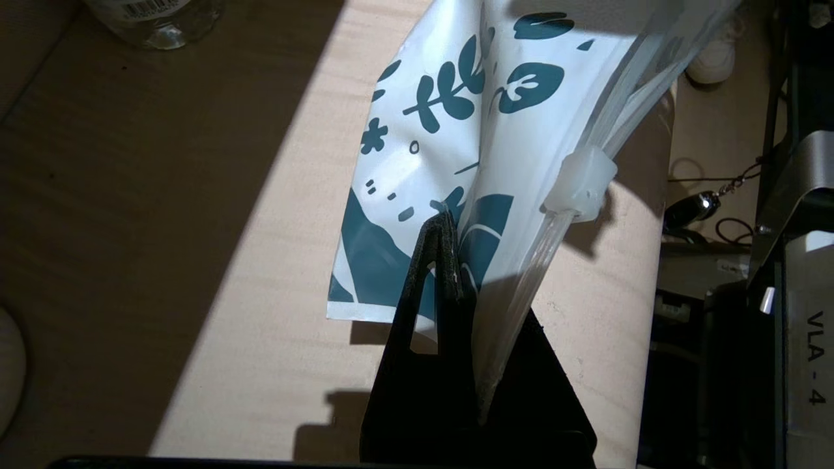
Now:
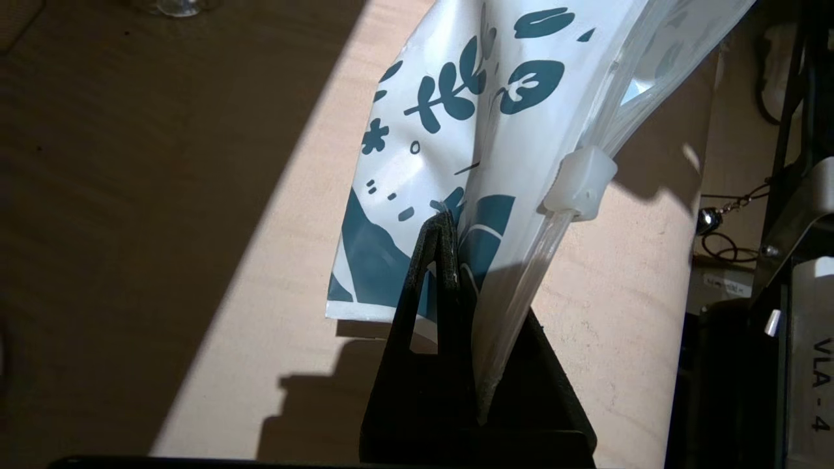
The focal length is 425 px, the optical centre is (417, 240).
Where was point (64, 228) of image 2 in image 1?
[74, 244]
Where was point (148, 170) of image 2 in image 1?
[146, 188]
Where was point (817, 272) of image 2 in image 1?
[808, 247]
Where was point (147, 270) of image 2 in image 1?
[148, 277]
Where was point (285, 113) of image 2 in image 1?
[266, 127]
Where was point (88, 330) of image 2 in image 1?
[98, 333]
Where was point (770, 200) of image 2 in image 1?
[762, 180]
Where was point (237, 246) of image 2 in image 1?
[226, 251]
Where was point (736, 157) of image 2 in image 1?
[749, 141]
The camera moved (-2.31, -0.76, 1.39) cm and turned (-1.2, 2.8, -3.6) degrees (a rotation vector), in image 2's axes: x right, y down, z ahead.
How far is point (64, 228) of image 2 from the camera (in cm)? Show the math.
Match in image 1: (74, 244)
Lens distortion: small
With the camera's turn undone = (74, 244) rotated by (1.2, -2.8, 3.6) degrees = (39, 212)
Disparity in x = 39 - 64 = -25 px
Pixels from centre = 39 - 417 = -378 px
Depth = (focal length * move right - pixels from centre * move ahead) / disparity = (425 * (-2.31) - (-378) * 1.39) / (-25) = (-981.75 - (-525.42)) / (-25) = -456.33 / (-25) = 18.3 cm
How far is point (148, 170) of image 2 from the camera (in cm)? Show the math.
Match in image 1: (146, 188)
Lens distortion: small
With the camera's turn undone = (146, 188) rotated by (1.2, -2.8, 3.6) degrees = (119, 159)
Disparity in x = 119 - 148 = -29 px
Pixels from centre = 119 - 417 = -298 px
Depth = (focal length * move right - pixels from centre * move ahead) / disparity = (425 * (-2.31) - (-298) * 1.39) / (-29) = (-981.75 - (-414.22)) / (-29) = -567.53 / (-29) = 19.6 cm
